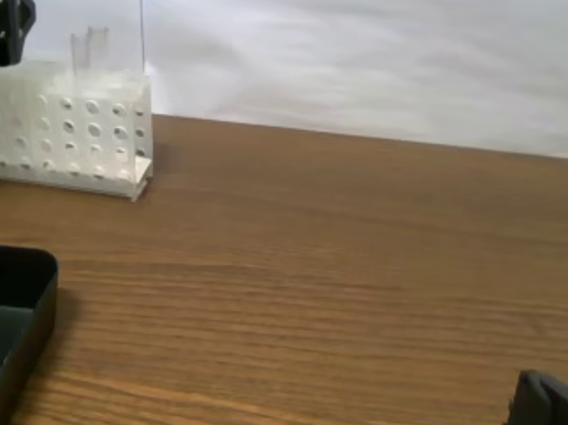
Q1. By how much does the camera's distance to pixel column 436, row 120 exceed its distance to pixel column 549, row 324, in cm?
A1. 23.1 cm

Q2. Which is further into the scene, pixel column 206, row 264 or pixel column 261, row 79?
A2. pixel column 261, row 79

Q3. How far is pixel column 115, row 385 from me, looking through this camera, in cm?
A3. 31.3 cm

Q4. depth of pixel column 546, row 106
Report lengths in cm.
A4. 61.7 cm

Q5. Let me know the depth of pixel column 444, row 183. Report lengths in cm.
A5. 56.7 cm

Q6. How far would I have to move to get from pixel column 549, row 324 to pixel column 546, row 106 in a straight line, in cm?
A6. 29.6 cm

